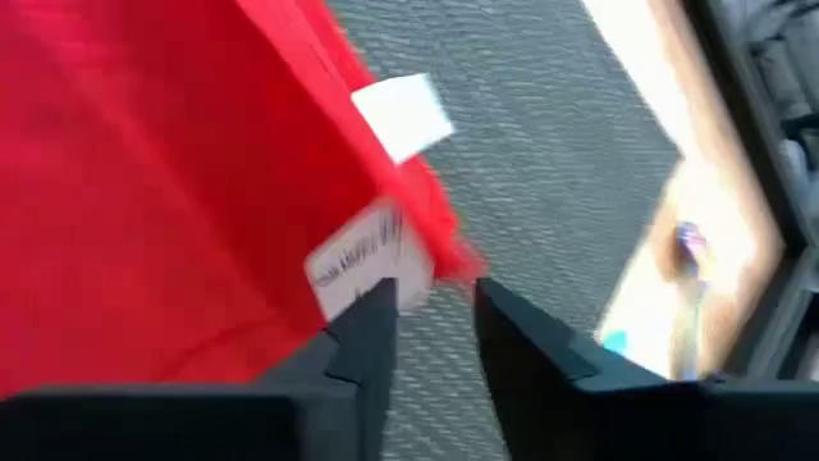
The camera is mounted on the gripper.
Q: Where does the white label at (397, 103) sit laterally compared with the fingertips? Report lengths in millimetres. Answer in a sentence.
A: The horizontal offset in the image from the tool tip to the white label at (397, 103) is 16 millimeters to the left.
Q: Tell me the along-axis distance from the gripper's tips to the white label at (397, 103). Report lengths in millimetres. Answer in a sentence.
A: The remaining forward travel before the fingers are even with the white label at (397, 103) is 105 millimeters.
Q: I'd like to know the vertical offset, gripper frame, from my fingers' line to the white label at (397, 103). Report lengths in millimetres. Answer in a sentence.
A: In the gripper's own frame, the white label at (397, 103)'s up/down displacement from the approach line is 44 millimeters up.
